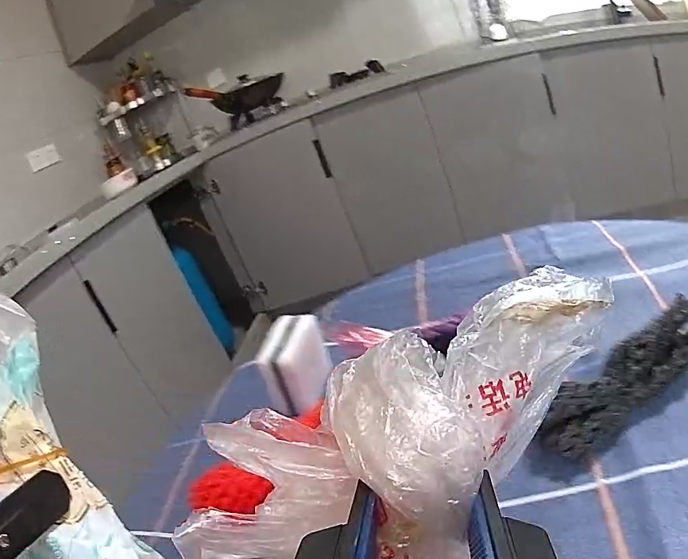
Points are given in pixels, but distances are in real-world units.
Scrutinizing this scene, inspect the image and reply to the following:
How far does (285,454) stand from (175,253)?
1.702m

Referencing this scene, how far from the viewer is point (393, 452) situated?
107mm

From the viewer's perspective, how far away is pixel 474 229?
69.96 inches

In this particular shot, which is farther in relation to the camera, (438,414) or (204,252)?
(204,252)

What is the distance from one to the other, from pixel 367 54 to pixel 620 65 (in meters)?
1.083

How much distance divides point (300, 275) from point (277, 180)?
394 millimetres

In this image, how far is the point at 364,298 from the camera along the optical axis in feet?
1.549

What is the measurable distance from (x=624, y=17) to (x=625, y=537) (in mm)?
2302

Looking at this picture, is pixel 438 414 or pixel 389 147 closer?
pixel 438 414

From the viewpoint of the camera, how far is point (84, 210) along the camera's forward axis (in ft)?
6.109

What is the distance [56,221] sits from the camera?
1691mm

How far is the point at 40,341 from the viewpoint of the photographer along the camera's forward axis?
0.894 m

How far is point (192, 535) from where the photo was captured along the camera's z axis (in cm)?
13.1

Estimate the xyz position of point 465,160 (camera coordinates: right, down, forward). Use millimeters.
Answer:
(415, -429, 1670)

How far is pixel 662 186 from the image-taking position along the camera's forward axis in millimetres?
1577

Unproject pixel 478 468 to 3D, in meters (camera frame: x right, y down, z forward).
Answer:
(0.031, 0.043, 0.104)

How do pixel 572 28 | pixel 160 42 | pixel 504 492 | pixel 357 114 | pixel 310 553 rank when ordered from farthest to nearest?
pixel 160 42 → pixel 572 28 → pixel 357 114 → pixel 504 492 → pixel 310 553

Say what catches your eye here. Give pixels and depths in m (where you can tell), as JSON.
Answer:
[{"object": "red mesh net", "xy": [227, 486]}, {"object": "white sponge block", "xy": [295, 368], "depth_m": 0.325}, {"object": "crumpled clear plastic bag", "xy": [448, 393]}]
